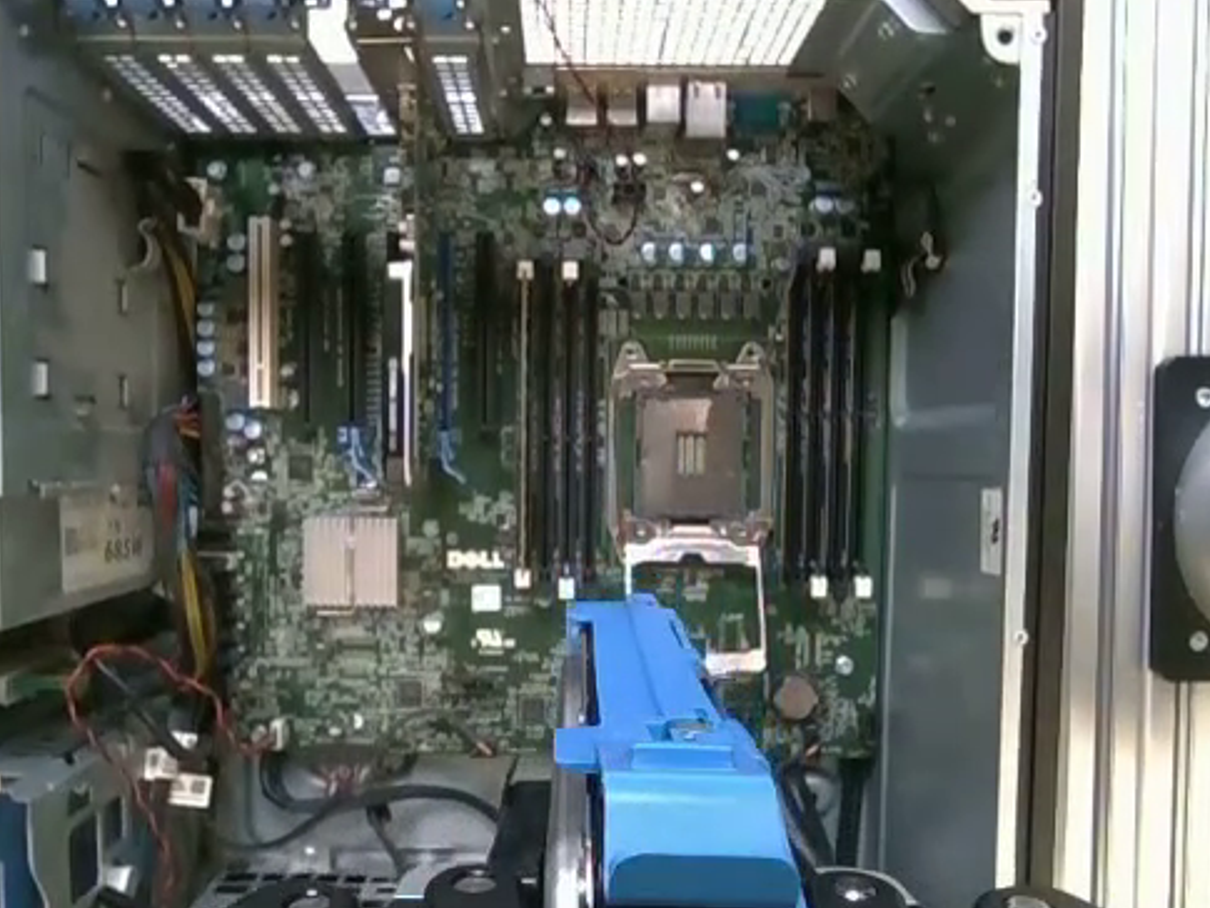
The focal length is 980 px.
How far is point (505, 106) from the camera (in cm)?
41.8
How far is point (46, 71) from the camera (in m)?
0.336
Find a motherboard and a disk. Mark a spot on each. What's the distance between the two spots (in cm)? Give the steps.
Motherboard: at (507, 407), depth ~ 45.5 cm
Disk: at (570, 871), depth ~ 10.7 cm
Gap across the image ~ 9.2 cm
Depth gap = 45.5 - 10.7 = 34.8 cm
Straight-line distance = sqrt(gap across the image**2 + depth gap**2) = sqrt(9.2**2 + 34.8**2) = 36.0 cm
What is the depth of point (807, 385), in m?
0.455
